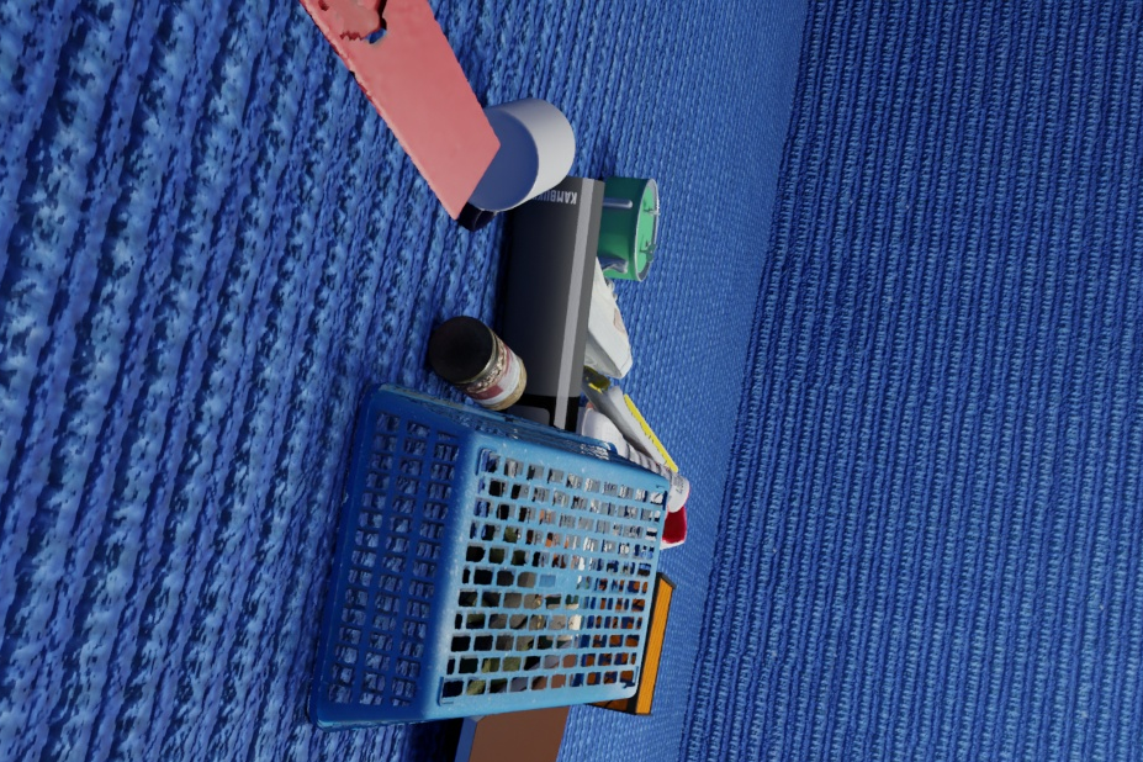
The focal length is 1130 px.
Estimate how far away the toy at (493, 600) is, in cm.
106.7
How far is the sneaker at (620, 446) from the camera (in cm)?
123.8
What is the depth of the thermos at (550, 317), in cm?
107.4
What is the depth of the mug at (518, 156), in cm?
92.6
